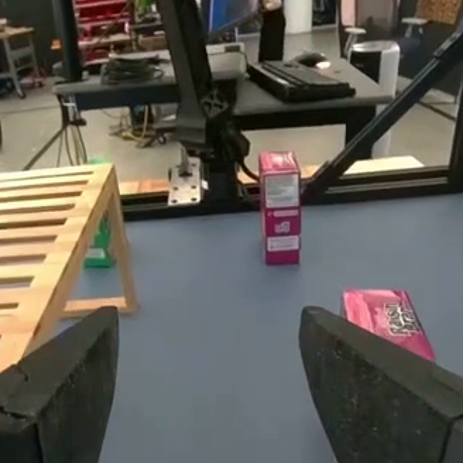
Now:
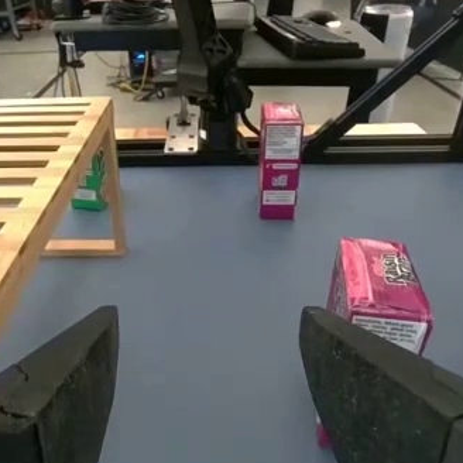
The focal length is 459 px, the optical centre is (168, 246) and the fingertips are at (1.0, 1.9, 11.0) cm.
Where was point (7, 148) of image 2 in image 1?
[18, 224]
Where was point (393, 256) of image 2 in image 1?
[395, 305]
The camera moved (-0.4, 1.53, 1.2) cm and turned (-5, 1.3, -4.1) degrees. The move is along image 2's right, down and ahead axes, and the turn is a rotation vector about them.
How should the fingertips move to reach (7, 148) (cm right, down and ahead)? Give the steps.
Same point in image 1: (18, 224)
Lens distortion: small
Corrected for the turn = (18, 224) rotated by (5, -1.3, 4.1) degrees = (8, 172)
Shift in y = 172 - 148 = 24 px
Pixels from centre = 172 - 246 = -74 px
Depth = (focal length * move down - pixels from centre * move ahead) / shift = (459 * 1.53 - (-74) * 1.2) / 24 = (702.27 - (-88.8)) / 24 = 791.07 / 24 = 33.0 cm
Right of the camera = (x - centre x) * depth / focal length = (7 - 168) * 33.0 / 459 = -11.6 cm
Down from the camera = (y - centre y) * depth / focal length = (148 - 246) * 33.0 / 459 = -7.0 cm
From the fingertips = (right, down, depth) - fingertips = (-11.6, -7.0, 33.0) - (1.0, 1.9, 11.0) = (-12.6, -8.9, 22.0) cm
If I closed now, would that point be between the fingertips? no
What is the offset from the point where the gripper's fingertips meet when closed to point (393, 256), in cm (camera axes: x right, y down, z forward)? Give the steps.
Same point in image 1: (395, 305)
Lens distortion: small
Corrected for the turn = (395, 305) rotated by (5, -1.3, 4.1) degrees = (377, 280)
Shift in y = 280 - 256 = 24 px
Pixels from centre = 280 - 246 = 34 px
Depth = (focal length * move down - pixels from centre * move ahead) / shift = (459 * 1.53 - 34 * 1.2) / 24 = (702.27 - 40.8) / 24 = 661.47 / 24 = 27.6 cm
Right of the camera = (x - centre x) * depth / focal length = (393 - 168) * 27.6 / 459 = 13.5 cm
Down from the camera = (y - centre y) * depth / focal length = (256 - 246) * 27.6 / 459 = 0.6 cm
From the fingertips = (right, down, depth) - fingertips = (13.5, 0.6, 27.6) - (1.0, 1.9, 11.0) = (12.5, -1.3, 16.6) cm
If I closed now, would that point be between the fingertips? no
